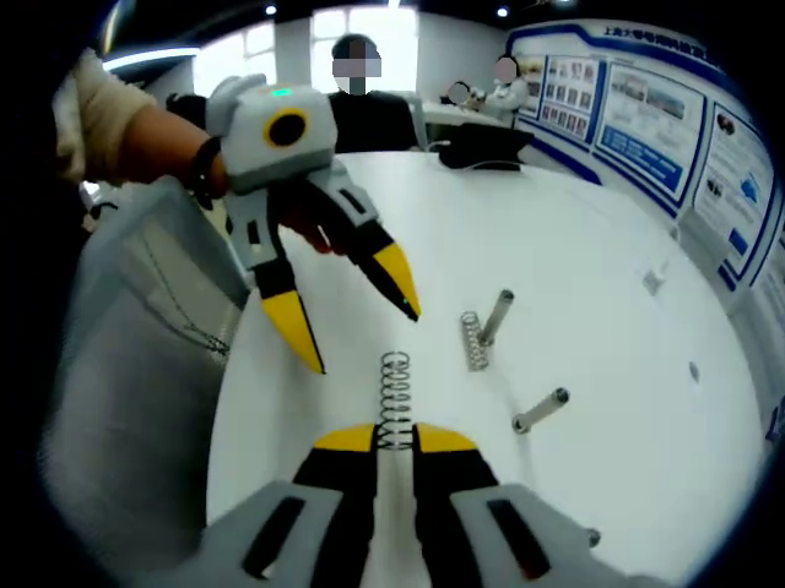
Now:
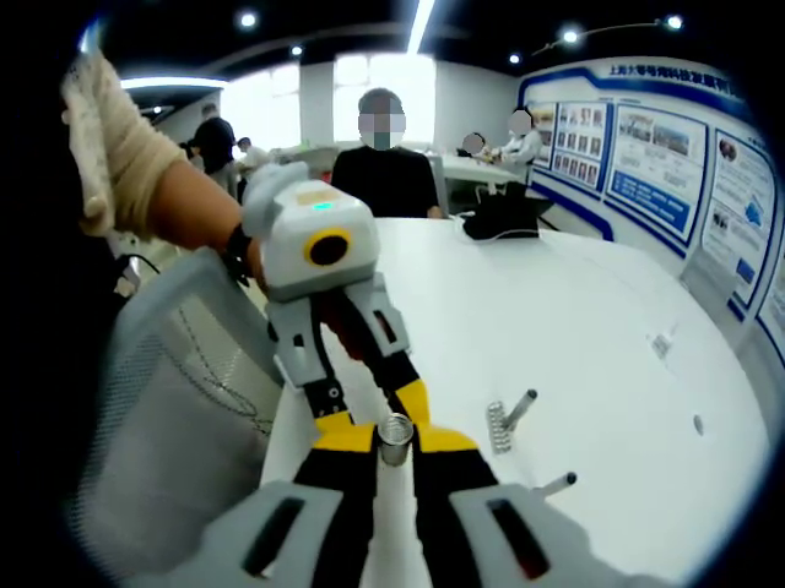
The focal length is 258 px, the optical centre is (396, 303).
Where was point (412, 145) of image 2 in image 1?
[394, 94]
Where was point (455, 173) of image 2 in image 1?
[438, 118]
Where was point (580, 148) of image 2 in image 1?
[570, 101]
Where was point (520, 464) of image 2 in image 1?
[500, 383]
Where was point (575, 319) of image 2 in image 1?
[558, 243]
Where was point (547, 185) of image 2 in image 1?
[534, 134]
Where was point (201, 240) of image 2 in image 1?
[167, 172]
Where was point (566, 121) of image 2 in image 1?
[555, 74]
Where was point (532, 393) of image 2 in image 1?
[508, 295]
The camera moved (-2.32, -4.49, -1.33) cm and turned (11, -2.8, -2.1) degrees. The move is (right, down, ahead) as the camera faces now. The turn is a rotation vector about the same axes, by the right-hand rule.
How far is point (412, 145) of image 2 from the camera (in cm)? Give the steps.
In image 1: (394, 94)
Lens distortion: too large to triangulate
Depth by eye ≈ 378.8 cm
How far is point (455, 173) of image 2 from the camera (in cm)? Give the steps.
In image 1: (438, 118)
Lens distortion: too large to triangulate
Depth by eye ≈ 180.1 cm
